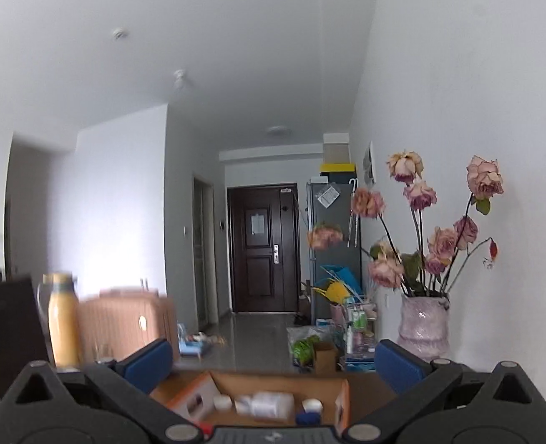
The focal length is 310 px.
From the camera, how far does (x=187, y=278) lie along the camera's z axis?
3.520 metres

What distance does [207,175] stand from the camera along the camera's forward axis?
4365 millimetres

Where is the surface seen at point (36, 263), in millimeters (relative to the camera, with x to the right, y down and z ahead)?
(-3137, 413, 3215)

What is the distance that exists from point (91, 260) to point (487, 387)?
12.118ft

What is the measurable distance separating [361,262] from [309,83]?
1.889 m

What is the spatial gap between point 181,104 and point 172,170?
0.747m

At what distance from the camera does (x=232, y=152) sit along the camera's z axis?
4.947m

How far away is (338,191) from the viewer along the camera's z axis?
127.77 inches

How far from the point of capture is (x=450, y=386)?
66mm

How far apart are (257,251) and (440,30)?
176.99 inches

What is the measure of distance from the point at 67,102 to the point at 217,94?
1.613 meters

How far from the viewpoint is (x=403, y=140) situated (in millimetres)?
1454

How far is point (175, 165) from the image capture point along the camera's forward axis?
332.9 cm

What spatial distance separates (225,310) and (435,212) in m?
4.255

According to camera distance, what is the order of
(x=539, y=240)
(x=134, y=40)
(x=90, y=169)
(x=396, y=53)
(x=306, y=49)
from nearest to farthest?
(x=539, y=240) < (x=396, y=53) < (x=134, y=40) < (x=306, y=49) < (x=90, y=169)

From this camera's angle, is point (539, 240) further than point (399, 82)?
No

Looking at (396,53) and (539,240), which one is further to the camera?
(396,53)

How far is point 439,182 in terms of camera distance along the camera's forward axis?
1.015 metres

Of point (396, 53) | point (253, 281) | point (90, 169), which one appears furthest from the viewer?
point (253, 281)

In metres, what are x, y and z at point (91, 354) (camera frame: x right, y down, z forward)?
(-0.526, 0.358, 0.717)

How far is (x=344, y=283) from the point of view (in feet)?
8.817

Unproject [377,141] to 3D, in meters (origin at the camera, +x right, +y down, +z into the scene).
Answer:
(0.739, -0.595, 2.090)

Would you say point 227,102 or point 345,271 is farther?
point 227,102
